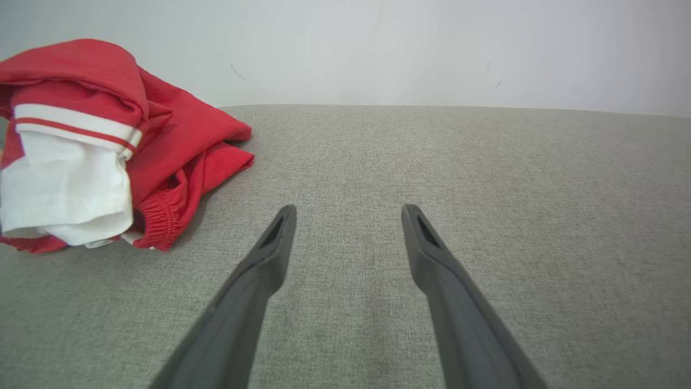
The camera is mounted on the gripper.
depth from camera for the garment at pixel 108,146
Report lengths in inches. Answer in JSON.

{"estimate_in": 6.0}

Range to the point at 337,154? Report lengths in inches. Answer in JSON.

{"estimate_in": 10.9}

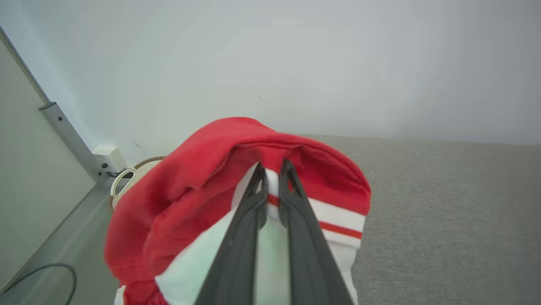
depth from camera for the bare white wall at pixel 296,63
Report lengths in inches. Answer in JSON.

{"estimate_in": 17.4}

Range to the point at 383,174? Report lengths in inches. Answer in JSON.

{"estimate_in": 11.4}

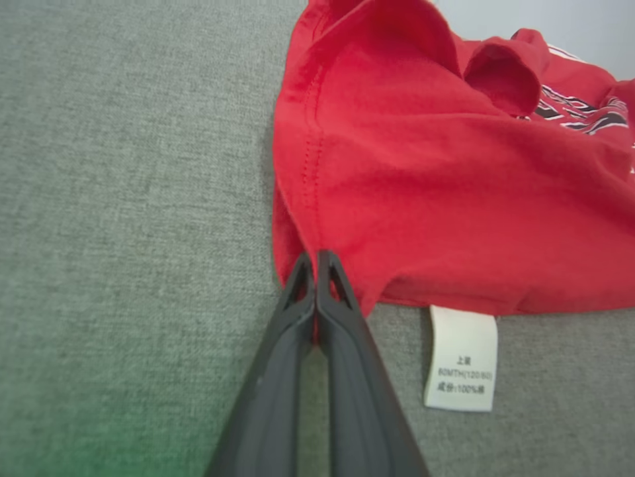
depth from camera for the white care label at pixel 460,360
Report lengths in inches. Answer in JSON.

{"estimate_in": 4.2}

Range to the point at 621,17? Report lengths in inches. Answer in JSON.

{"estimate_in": 20.6}

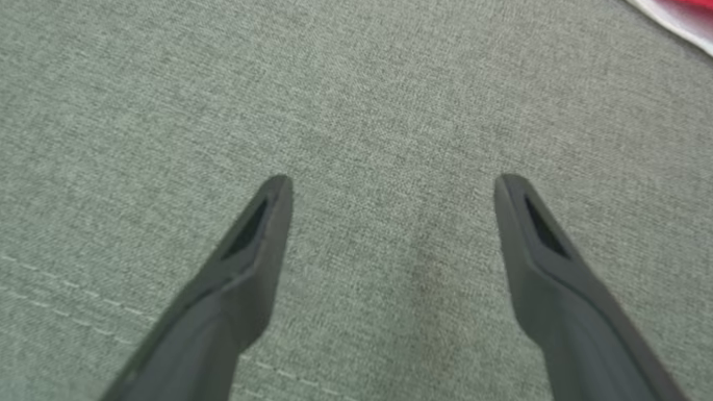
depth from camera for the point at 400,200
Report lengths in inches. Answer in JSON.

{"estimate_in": 6.0}

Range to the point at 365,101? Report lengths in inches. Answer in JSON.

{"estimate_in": 6.4}

